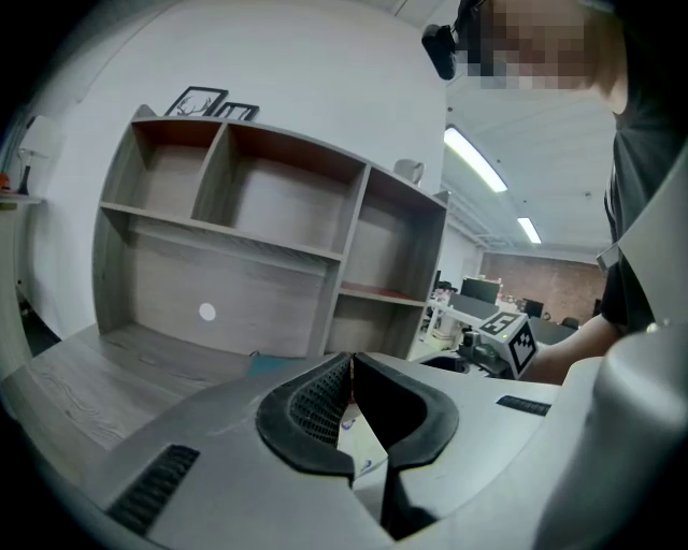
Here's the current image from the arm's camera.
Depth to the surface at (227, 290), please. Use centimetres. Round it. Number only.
36
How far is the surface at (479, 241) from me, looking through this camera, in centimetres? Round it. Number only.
373
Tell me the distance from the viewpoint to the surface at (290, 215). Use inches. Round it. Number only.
15
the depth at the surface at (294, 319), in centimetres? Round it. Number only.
44
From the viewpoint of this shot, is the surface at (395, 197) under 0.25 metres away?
No
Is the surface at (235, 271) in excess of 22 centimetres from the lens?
Yes
